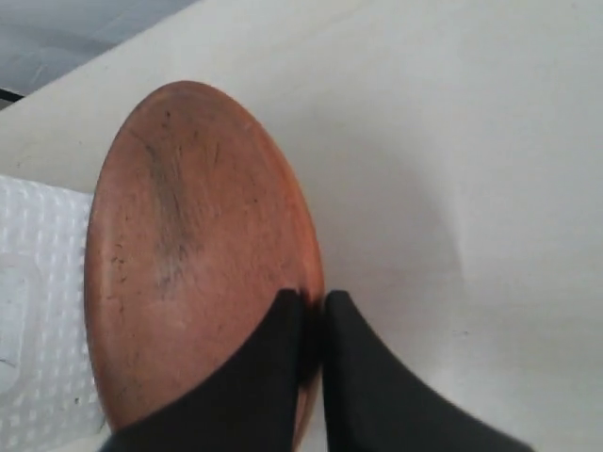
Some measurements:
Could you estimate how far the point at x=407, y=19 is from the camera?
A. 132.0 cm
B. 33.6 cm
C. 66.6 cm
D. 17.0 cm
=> D
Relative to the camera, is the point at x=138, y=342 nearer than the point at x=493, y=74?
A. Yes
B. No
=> B
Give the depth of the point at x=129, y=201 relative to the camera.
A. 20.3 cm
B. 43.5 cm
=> A
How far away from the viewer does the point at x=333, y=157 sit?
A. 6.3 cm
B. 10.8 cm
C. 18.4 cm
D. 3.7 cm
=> C
